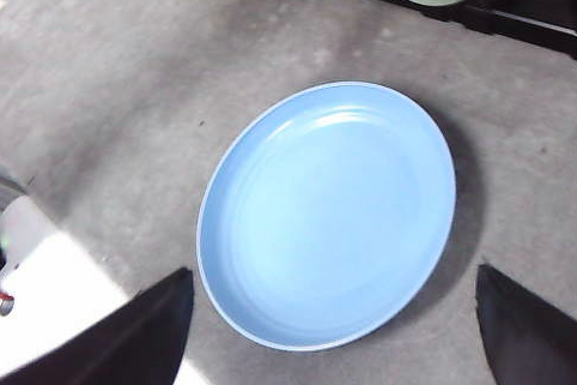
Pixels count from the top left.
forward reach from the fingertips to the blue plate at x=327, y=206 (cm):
25.0
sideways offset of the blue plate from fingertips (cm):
left 0.4
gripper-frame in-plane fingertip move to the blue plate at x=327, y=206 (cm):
left 0.4, down 10.7
